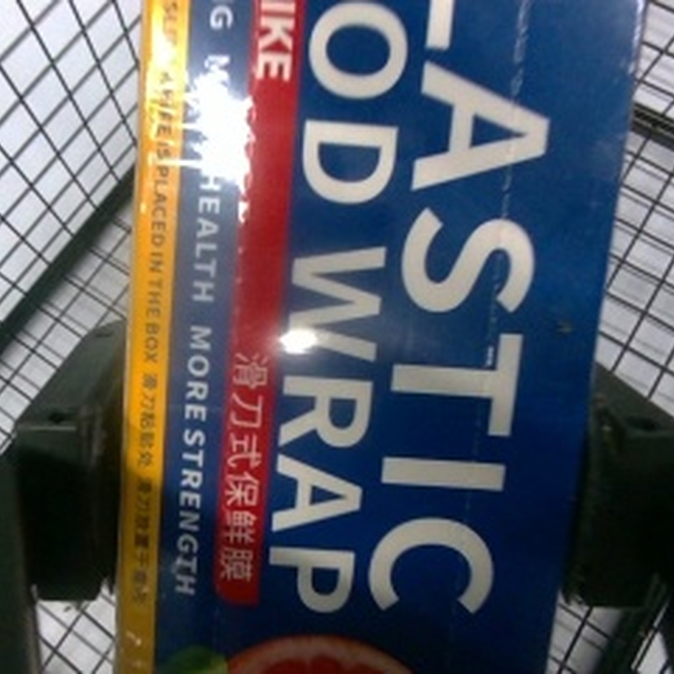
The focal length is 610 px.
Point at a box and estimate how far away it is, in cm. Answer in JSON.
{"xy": [380, 144], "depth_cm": 5.9}
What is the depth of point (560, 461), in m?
0.061
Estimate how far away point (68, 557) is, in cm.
6.4
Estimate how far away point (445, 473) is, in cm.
6.2
